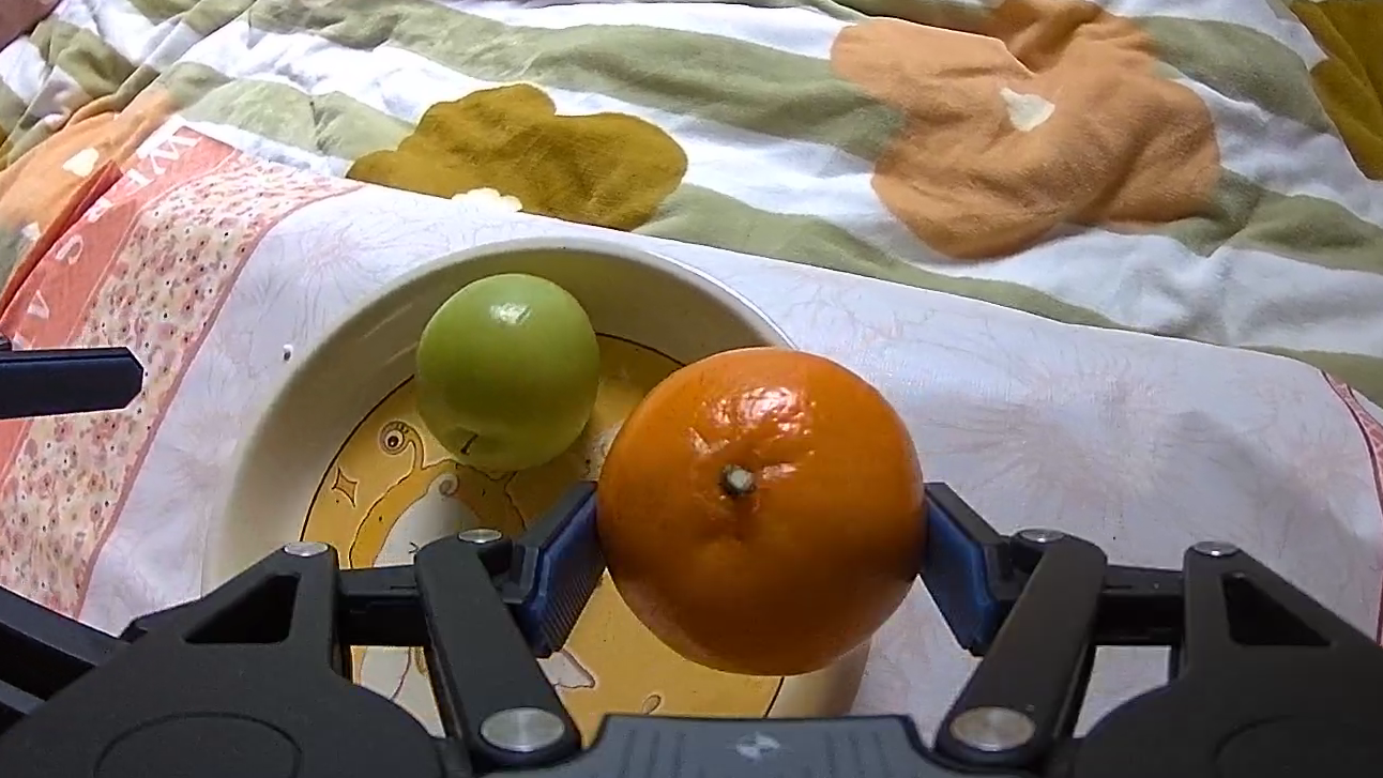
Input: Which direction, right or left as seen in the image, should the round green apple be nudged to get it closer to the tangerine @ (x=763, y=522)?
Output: right
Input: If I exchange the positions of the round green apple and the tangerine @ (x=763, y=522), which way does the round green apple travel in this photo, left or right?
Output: right
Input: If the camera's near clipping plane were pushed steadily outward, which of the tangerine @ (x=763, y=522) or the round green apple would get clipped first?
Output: the tangerine
